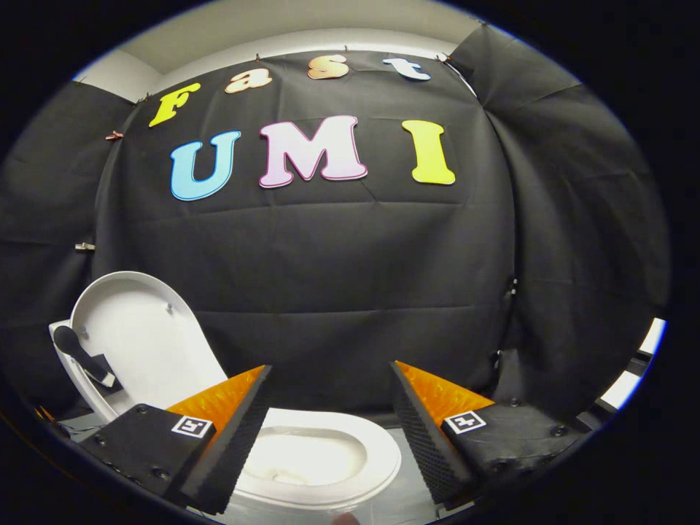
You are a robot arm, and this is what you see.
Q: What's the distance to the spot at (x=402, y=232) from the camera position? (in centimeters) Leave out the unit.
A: 75.9
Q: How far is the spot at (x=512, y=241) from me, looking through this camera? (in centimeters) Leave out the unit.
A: 78.2
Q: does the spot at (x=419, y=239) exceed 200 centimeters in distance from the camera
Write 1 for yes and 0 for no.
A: 0
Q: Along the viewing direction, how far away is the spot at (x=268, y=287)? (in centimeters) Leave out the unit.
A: 72.4
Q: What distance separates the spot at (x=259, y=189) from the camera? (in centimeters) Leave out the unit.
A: 72.7
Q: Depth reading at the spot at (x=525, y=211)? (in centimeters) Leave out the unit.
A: 70.9
